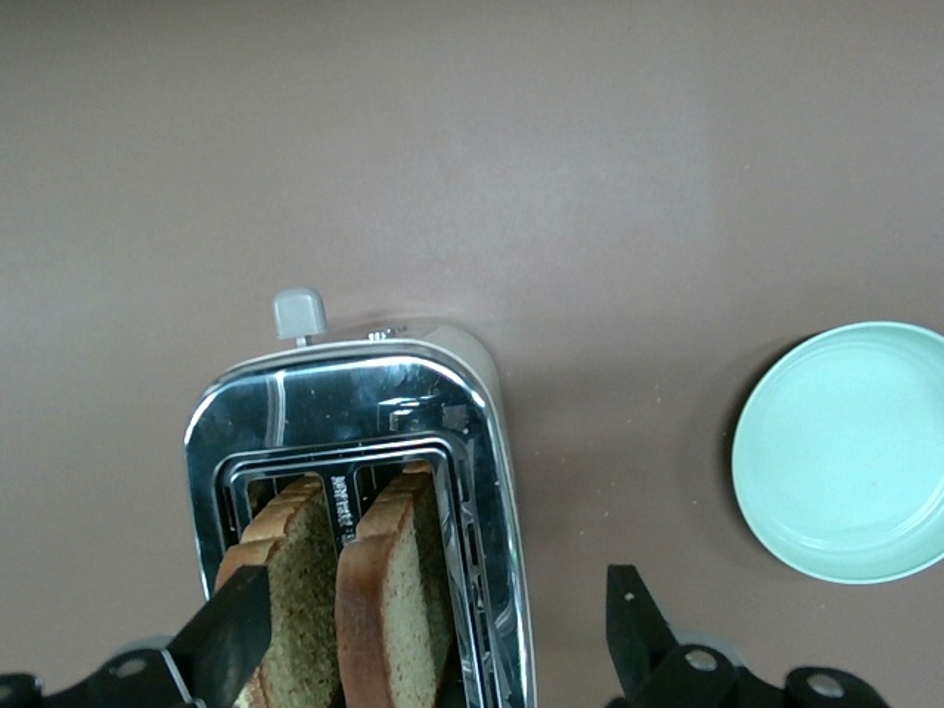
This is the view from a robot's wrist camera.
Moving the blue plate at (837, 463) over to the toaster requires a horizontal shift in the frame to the left.
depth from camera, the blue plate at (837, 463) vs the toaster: farther
